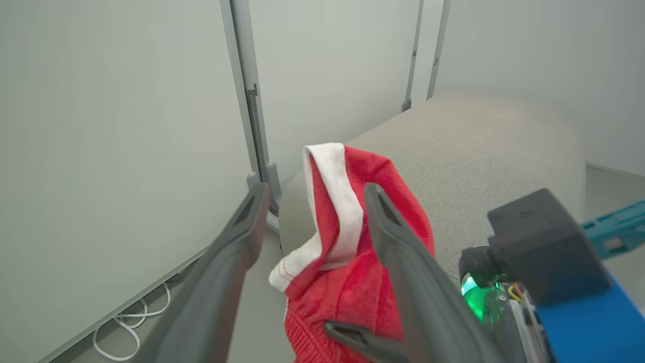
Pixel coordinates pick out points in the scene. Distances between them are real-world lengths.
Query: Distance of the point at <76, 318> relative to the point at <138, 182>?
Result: 33.5 cm
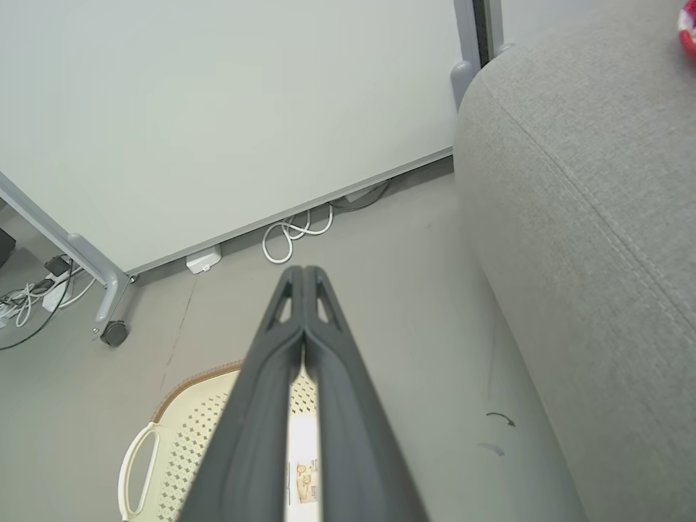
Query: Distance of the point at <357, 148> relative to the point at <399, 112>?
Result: 10.8 cm
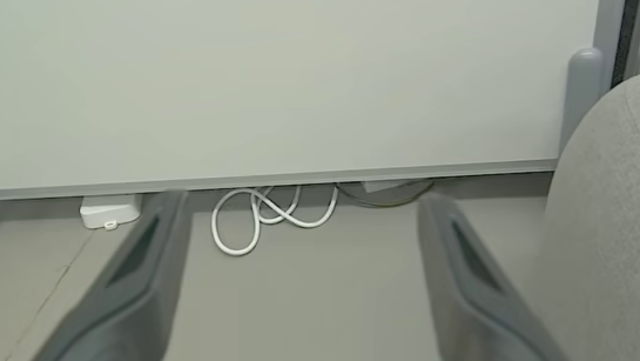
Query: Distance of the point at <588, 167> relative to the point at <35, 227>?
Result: 86.4 cm
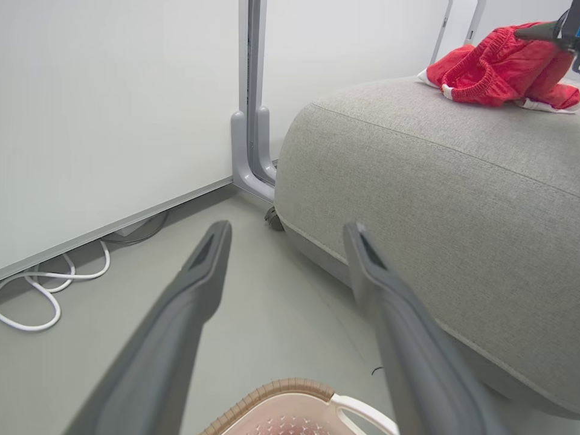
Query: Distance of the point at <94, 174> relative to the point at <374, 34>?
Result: 92.1 cm
